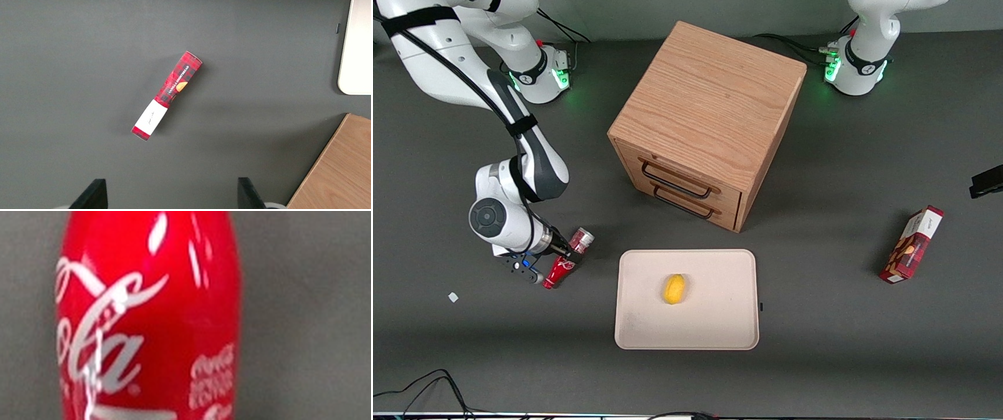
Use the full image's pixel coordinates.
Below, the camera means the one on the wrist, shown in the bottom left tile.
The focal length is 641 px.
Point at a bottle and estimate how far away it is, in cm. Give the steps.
Position in the image: (151, 361)
Opposite edges: (56, 309), (241, 309)
Size in pixels = 241 - 56 = 185 px
Physical size: about 4.8 cm
Distance = focal length * physical size / size in pixels = 641 * 4.8 / 185 = 16.6 cm
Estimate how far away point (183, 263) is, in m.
0.15
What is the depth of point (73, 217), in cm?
16.4
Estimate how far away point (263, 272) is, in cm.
20.8
